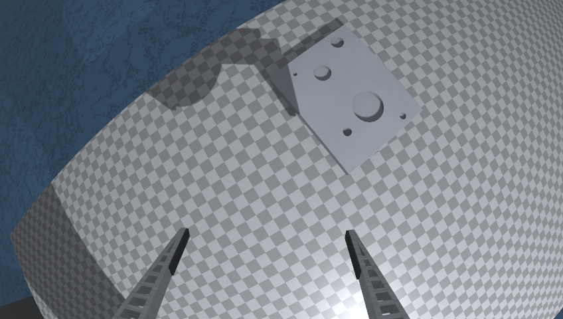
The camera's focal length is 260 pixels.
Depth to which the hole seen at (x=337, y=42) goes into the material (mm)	8 millimetres
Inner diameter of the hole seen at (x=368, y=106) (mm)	36 millimetres
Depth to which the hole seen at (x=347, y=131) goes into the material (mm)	8 millimetres
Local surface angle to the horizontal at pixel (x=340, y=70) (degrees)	0 deg
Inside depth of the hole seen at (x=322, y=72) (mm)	7 millimetres
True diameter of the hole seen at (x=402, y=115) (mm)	8 millimetres
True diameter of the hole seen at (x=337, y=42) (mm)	16 millimetres
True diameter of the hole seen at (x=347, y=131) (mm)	10 millimetres
